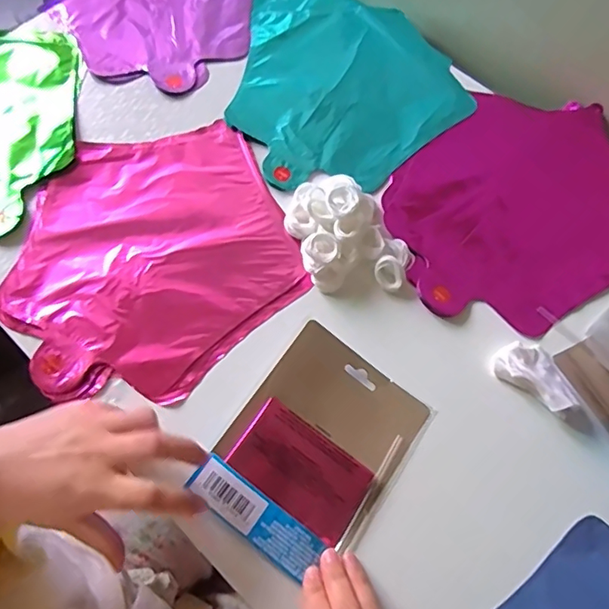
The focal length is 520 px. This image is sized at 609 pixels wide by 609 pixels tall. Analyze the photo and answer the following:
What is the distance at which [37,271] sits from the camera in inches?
16.83

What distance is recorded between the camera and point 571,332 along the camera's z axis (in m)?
0.434

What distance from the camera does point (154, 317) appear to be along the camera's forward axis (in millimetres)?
416

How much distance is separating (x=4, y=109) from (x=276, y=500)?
1.420 ft

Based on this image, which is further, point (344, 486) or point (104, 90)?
point (104, 90)

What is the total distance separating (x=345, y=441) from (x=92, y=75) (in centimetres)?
42.9

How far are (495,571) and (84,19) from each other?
63.9 cm

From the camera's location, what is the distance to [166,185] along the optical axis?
18.25 inches

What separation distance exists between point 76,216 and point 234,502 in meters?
0.273

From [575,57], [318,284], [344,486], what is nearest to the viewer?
[344,486]

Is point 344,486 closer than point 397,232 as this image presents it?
Yes

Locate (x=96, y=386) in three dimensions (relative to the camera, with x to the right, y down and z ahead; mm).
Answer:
(-158, 61, 396)

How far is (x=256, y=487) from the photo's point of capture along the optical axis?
0.367 m

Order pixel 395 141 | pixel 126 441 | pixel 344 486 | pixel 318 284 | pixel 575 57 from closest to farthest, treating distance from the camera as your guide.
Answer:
pixel 126 441
pixel 344 486
pixel 318 284
pixel 395 141
pixel 575 57

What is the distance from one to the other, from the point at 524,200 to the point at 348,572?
345mm

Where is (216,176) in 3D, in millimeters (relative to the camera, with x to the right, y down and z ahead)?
(-80, -118, 468)

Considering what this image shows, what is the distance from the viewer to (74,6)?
21.92 inches

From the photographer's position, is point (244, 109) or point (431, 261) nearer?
point (431, 261)

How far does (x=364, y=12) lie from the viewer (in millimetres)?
572

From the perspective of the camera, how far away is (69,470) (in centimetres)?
31.6

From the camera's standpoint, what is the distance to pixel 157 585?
0.481 metres

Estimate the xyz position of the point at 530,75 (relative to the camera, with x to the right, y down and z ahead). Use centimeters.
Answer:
(29.3, -29.8, 66.7)

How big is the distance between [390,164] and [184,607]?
0.463 metres
